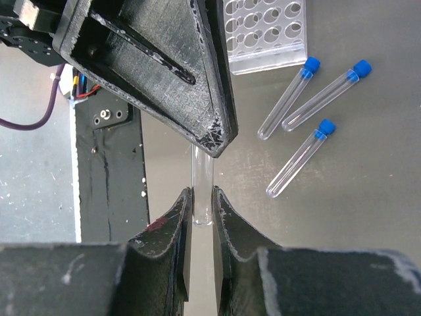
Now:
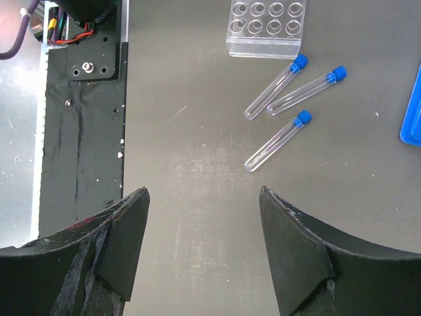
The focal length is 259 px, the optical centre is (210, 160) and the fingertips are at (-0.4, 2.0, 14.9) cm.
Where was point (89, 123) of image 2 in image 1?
[113, 166]
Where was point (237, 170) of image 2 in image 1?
[259, 197]
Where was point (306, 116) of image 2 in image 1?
[328, 126]
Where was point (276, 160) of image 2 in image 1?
[302, 181]
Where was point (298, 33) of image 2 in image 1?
[301, 35]
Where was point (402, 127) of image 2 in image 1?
out of view
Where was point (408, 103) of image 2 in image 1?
out of view
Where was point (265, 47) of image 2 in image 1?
[269, 58]
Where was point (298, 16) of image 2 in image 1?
[297, 16]
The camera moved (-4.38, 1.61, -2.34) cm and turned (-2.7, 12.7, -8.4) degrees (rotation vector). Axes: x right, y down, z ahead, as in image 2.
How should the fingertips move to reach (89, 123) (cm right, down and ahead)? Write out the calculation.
Same point in image 1: (113, 166)
Lens distortion: small
Corrected for the turn = (113, 166) rotated by (2.7, -12.7, 8.4) degrees = (41, 133)
Shift in x = 41 - 89 = -48 px
Pixels from centre = 41 - 210 = -169 px
Depth = (focal length * move right - pixels from centre * move ahead) / shift = (259 * (-4.38) - (-169) * (-2.34)) / (-48) = (-1134.42 - 395.46) / (-48) = -1529.88 / (-48) = 31.9 cm
Right of the camera ~ -15.1 cm
Down from the camera ~ -4.5 cm
Offset = (right, down, depth) - fingertips = (-15.1, -4.5, 31.9) - (-0.4, 2.0, 14.9) = (-14.7, -6.5, 17.0) cm
Between the fingers? no
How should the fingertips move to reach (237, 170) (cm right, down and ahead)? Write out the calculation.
Same point in image 1: (259, 197)
Lens distortion: small
Corrected for the turn = (259, 197) rotated by (2.7, -12.7, 8.4) degrees = (196, 187)
Shift in x = 196 - 237 = -41 px
Pixels from centre = 196 - 210 = -14 px
Depth = (focal length * move right - pixels from centre * move ahead) / shift = (259 * (-4.38) - (-14) * (-2.34)) / (-41) = (-1134.42 - 32.76) / (-41) = -1167.18 / (-41) = 28.5 cm
Right of the camera = (x - centre x) * depth / focal length = (237 - 210) * 28.5 / 259 = 3.0 cm
Down from the camera = (y - centre y) * depth / focal length = (170 - 160) * 28.5 / 259 = 1.1 cm
Offset = (right, down, depth) - fingertips = (3.0, 1.1, 28.5) - (-0.4, 2.0, 14.9) = (3.4, -0.9, 13.6) cm
Between the fingers? no
